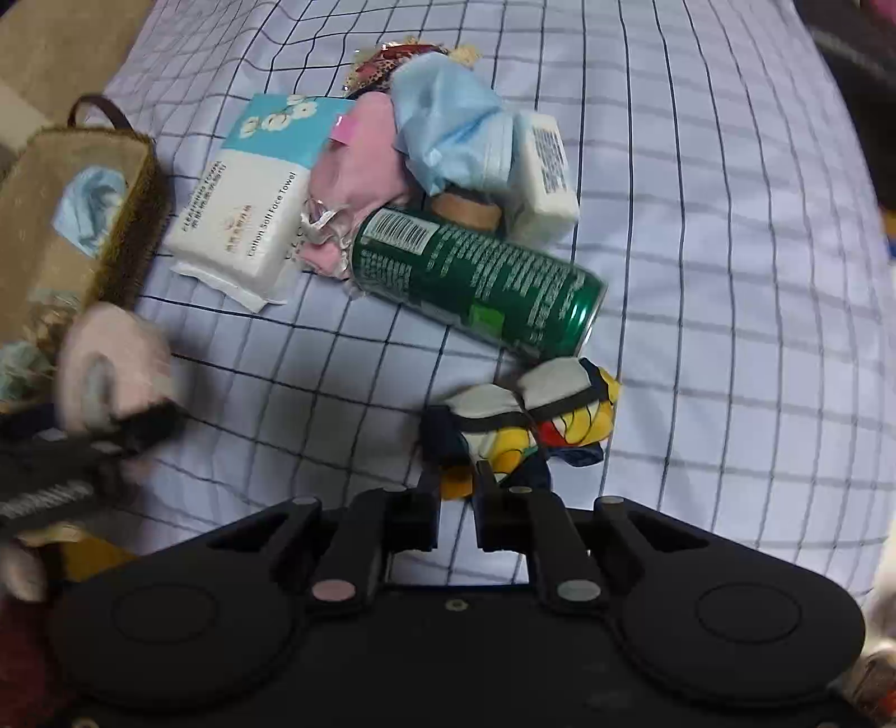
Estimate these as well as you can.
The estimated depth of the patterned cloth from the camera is 21.0 cm.
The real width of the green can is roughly 4.9 cm.
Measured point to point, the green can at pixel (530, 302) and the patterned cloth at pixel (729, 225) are 15.1 cm apart.
